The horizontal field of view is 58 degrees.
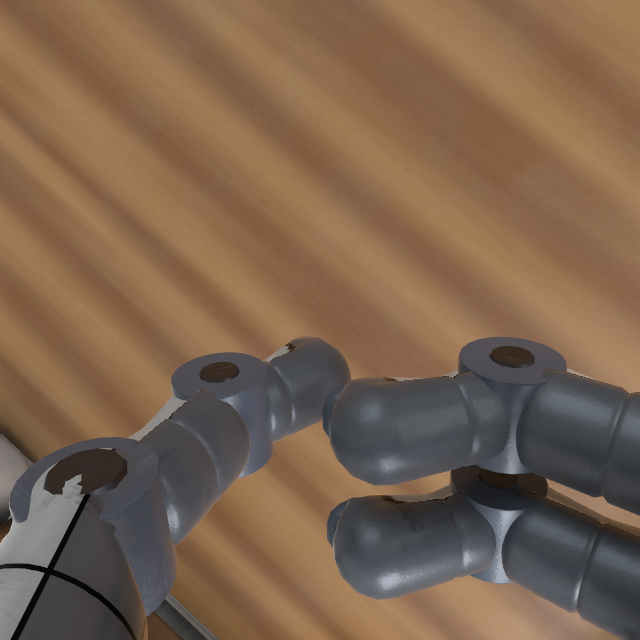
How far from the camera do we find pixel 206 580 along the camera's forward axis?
35.9cm

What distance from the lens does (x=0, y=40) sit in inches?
12.89

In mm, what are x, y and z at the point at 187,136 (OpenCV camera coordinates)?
(-70, -97, 302)

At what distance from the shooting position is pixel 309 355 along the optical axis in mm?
117

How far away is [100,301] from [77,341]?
0.108 ft

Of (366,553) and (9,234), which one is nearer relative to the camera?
(366,553)

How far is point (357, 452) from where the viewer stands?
0.261 ft

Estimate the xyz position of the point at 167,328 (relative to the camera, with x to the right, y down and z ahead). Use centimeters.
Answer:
(-8.8, 0.5, 33.1)

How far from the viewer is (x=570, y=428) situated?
78 mm

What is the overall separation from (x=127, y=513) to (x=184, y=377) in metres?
0.036

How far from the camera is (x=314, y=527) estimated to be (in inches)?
12.83

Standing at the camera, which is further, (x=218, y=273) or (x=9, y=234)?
(x=9, y=234)

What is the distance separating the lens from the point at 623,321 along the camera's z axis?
0.830ft

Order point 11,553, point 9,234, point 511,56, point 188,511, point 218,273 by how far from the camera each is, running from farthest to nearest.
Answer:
point 9,234
point 218,273
point 511,56
point 188,511
point 11,553

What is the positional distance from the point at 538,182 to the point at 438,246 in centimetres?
5.2

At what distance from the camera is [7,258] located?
14.10 inches

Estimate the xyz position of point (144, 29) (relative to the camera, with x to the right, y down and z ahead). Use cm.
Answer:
(-9.1, -15.1, 29.8)

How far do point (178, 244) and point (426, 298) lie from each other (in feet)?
0.457

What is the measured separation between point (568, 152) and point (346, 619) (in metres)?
0.276

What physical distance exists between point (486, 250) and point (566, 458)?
7.82 inches

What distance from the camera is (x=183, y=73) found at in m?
0.296

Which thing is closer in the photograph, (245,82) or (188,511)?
(188,511)

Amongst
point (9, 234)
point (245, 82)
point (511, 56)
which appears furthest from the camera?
point (9, 234)
